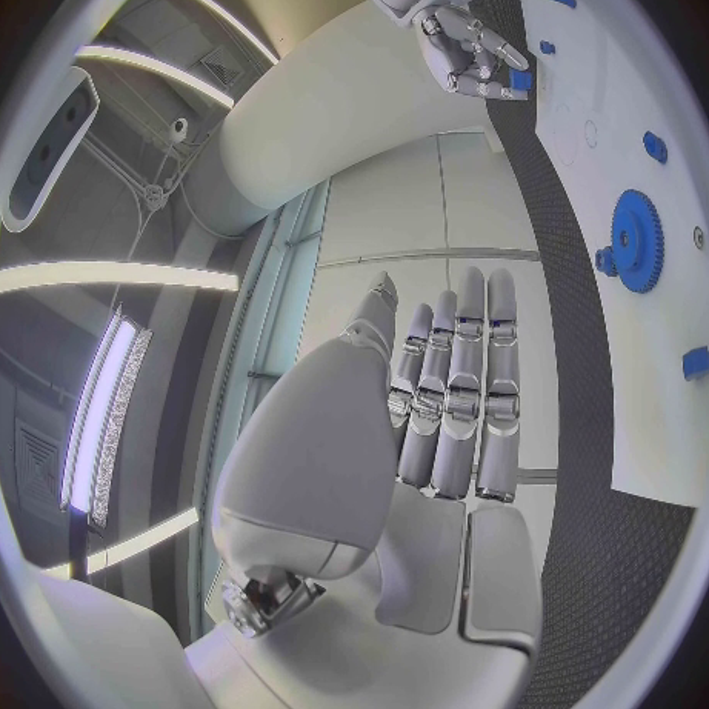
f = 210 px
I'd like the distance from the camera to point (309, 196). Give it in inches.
87.6 in.

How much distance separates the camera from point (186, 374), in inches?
58.1 in.

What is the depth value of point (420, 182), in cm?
108.8 cm.

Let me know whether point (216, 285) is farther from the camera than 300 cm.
No.

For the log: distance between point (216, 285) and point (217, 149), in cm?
78.6 cm.

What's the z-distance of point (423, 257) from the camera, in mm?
989 mm.

